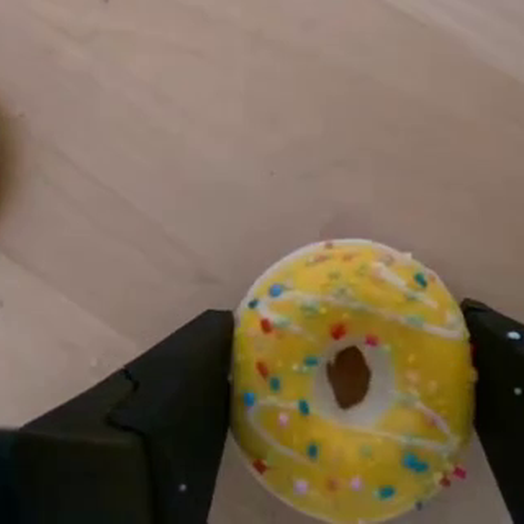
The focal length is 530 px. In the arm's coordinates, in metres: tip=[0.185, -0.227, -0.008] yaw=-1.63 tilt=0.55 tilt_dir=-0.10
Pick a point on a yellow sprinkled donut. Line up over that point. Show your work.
Yellow sprinkled donut: at (352, 377)
Spot straight below the gripper: (348, 323)
Gap right in the image ~ 0.000 m
Gap up in the image ~ -0.010 m
Image right, in the arm's axes = (cos(yaw), sin(yaw)) = (cos(-1.63), sin(-1.63)) = (-0.059, -0.998)
Image up, in the arm's axes = (-sin(yaw), cos(yaw)) = (0.998, -0.059)
Move = gap right * image right + gap up * image up = 0.000 * (-0.059, -0.998) + (-0.010) * (0.998, -0.059) = (-0.010, 0.001) m
Target = tip + move = (0.185, -0.227) + (-0.010, 0.001) = (0.175, -0.226) m
Length of the move = sqrt((-0.010)**2 + 0.001**2) = 0.010 m
Lined up already (within 0.02 m)? 0.010 < 0.02, so yes
